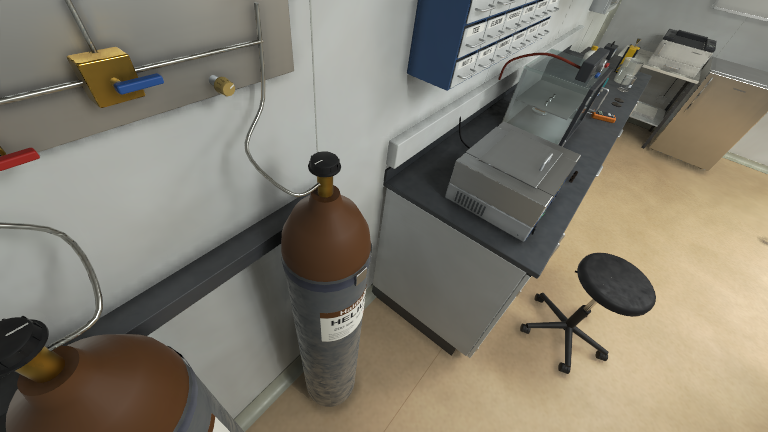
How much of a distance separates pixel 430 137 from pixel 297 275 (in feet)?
2.870

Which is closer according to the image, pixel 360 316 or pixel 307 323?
pixel 307 323

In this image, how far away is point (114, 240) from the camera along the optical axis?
0.610 meters

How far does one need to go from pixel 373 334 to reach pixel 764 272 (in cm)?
294.9

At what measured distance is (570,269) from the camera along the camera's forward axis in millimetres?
2261

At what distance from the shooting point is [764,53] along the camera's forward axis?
3087 millimetres

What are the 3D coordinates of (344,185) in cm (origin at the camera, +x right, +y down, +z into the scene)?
(-13.7, -10.6, 114.3)

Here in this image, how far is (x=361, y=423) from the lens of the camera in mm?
1495

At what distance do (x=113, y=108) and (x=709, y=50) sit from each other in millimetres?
4282

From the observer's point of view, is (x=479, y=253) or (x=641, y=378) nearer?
(x=479, y=253)

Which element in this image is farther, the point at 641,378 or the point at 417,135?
the point at 641,378

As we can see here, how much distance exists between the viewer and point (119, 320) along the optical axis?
66.7 centimetres

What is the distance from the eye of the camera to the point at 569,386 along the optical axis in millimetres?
1708

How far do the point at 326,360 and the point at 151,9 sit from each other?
103.1 cm

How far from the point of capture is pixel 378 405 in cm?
155.3

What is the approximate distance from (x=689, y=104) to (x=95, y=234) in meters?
4.378

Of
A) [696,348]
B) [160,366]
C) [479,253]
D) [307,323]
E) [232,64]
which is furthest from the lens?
[696,348]

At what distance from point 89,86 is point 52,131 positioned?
0.292ft

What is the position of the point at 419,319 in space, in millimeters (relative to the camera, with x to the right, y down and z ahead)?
(190, 553, 1761)

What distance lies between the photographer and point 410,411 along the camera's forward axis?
1550mm

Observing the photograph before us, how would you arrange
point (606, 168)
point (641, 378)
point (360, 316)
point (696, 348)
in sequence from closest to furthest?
point (360, 316)
point (641, 378)
point (696, 348)
point (606, 168)

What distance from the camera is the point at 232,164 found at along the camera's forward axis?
28.75 inches

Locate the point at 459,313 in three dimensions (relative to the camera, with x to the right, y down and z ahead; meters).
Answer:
(0.345, 0.445, 1.505)
